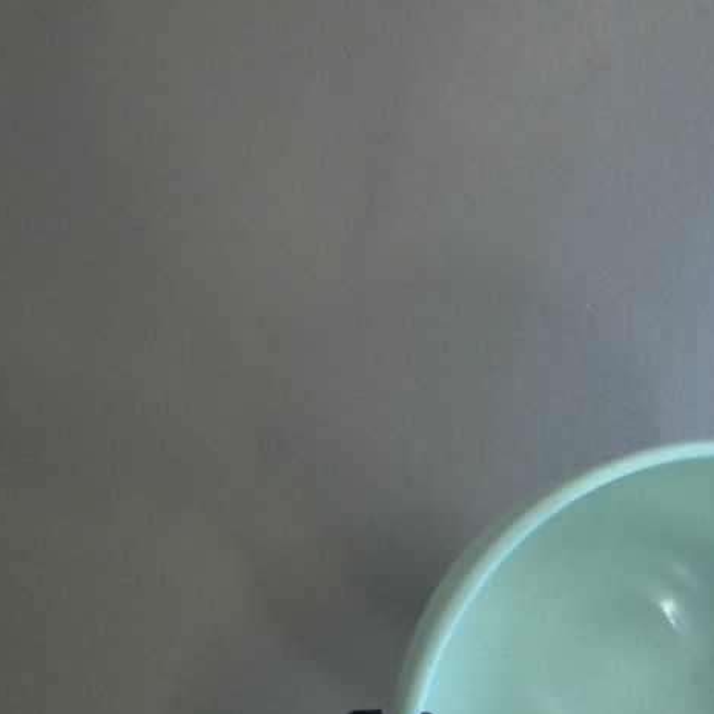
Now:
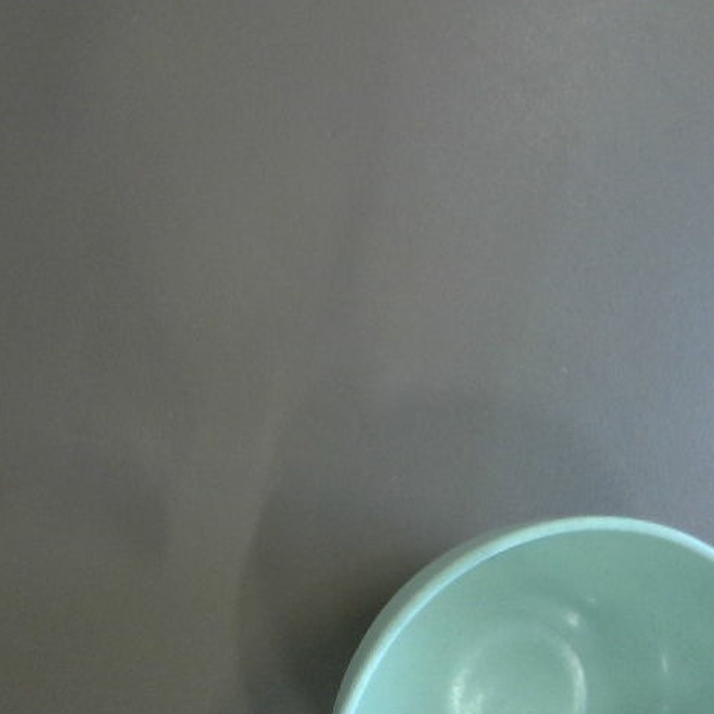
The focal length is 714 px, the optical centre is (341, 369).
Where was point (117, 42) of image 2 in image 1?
out of view
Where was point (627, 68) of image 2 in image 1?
out of view
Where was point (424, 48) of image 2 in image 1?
out of view
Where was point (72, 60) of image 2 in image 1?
out of view
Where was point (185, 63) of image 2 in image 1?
out of view
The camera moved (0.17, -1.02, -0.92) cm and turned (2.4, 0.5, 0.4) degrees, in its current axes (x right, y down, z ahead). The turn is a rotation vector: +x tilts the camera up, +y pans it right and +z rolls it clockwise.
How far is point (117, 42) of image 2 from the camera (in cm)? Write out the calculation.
In image 1: out of view, so can't triangulate
Estimated depth ≈ 21.5 cm
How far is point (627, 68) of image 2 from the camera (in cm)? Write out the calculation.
In image 1: out of view, so can't triangulate
Estimated depth ≈ 24.5 cm
